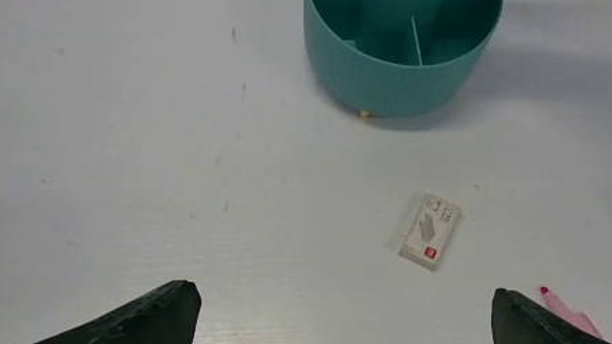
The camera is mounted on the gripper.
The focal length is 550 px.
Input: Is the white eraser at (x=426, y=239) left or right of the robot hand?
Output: right
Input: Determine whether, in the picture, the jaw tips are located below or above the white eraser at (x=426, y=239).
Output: below
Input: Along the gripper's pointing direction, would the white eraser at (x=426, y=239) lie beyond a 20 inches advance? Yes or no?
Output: no
